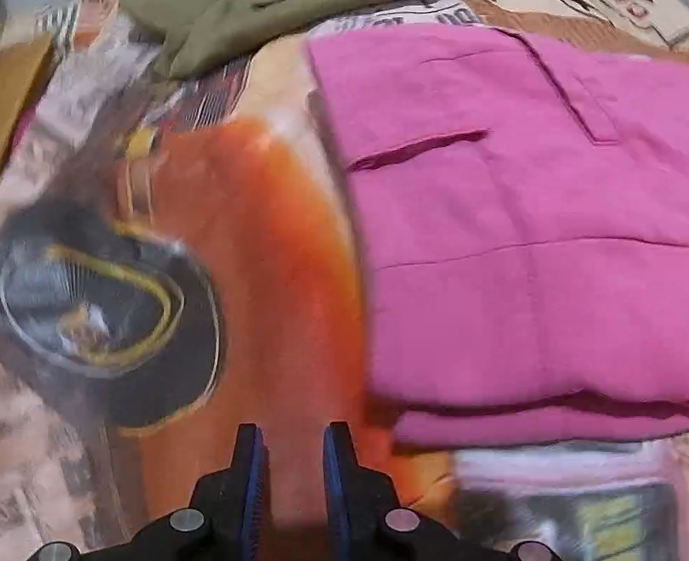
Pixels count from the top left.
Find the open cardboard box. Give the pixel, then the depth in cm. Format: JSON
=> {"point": null, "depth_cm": null}
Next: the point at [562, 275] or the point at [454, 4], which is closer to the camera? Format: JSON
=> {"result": "point at [562, 275]"}
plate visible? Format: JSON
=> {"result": false}
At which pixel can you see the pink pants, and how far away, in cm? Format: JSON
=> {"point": [538, 227], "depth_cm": 11.6}
